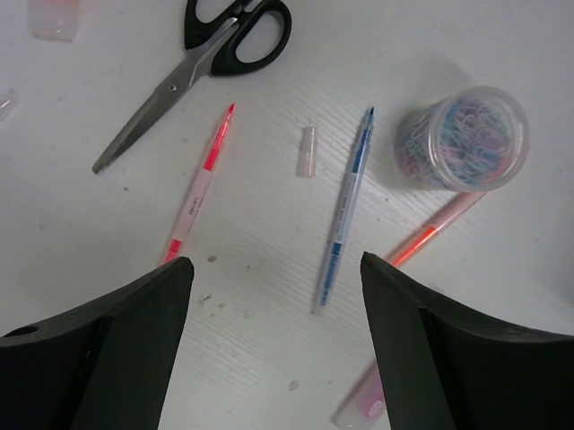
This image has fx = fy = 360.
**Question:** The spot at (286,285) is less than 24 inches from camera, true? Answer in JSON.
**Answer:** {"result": true}

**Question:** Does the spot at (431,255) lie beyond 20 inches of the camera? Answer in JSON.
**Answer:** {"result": false}

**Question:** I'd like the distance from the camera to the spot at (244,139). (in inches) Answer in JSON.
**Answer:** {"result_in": 9.1}

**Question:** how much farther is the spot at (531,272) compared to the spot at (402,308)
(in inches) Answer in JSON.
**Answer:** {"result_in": 6.8}

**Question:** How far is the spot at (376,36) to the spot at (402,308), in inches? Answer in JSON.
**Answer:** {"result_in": 8.0}

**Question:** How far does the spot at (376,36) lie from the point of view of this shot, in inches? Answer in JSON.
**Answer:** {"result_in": 9.3}

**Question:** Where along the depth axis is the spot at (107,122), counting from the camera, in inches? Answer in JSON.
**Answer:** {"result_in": 8.6}

